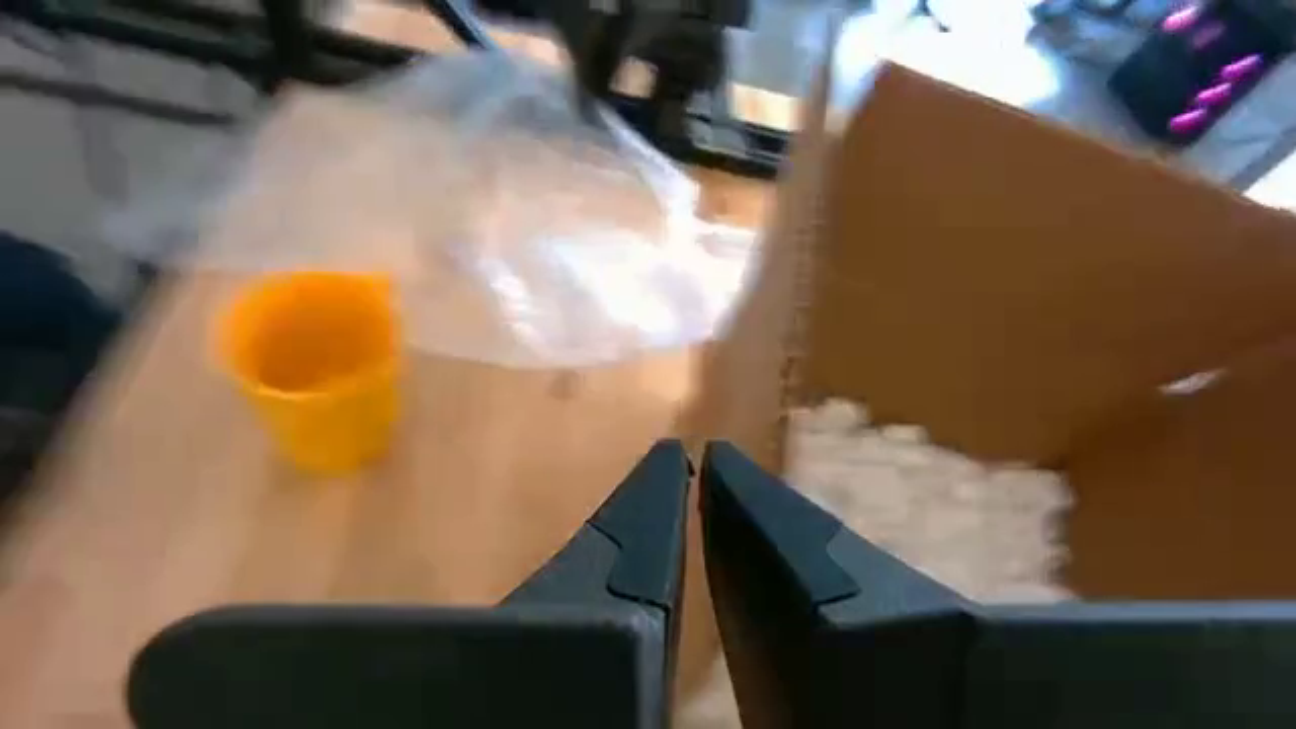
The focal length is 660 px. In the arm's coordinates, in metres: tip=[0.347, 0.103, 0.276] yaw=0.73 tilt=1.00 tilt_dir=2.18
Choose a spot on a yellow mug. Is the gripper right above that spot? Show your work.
Yellow mug: pixel (308, 345)
Where the gripper would land: (558, 727)
Gap right in the image: about -0.160 m
Gap up in the image: about 0.174 m
Image right, in the arm's axes = (cos(yaw), sin(yaw)) = (cos(0.73), sin(0.73)) = (0.745, 0.667)
Image up, in the arm's axes = (-sin(yaw), cos(yaw)) = (-0.667, 0.745)
Move = gap right * image right + gap up * image up = -0.160 * (0.745, 0.667) + 0.174 * (-0.667, 0.745) = (-0.235, 0.023) m
Target = tip + move = (0.347, 0.103) + (-0.235, 0.023) = (0.112, 0.126) m
Length of the move = sqrt((-0.235)^2 + 0.023^2) = 0.236 m
Lined up (within 0.02 m)? 0.236 >= 0.02, so no
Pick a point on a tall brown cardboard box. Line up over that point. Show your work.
Tall brown cardboard box: pixel (1009, 241)
Where the gripper would land: (558, 727)
Gap right in the image: about 0.180 m
Gap up in the image: about 0.180 m
Image right, in the arm's axes = (cos(yaw), sin(yaw)) = (cos(0.73), sin(0.73)) = (0.745, 0.667)
Image up, in the arm's axes = (-sin(yaw), cos(yaw)) = (-0.667, 0.745)
Move = gap right * image right + gap up * image up = 0.180 * (0.745, 0.667) + 0.180 * (-0.667, 0.745) = (0.014, 0.254) m
Target = tip + move = (0.347, 0.103) + (0.014, 0.254) = (0.361, 0.357) m
Length of the move = sqrt(0.014^2 + 0.254^2) = 0.254 m
Lined up already (within 0.02 m)? 0.254 >= 0.02, so no
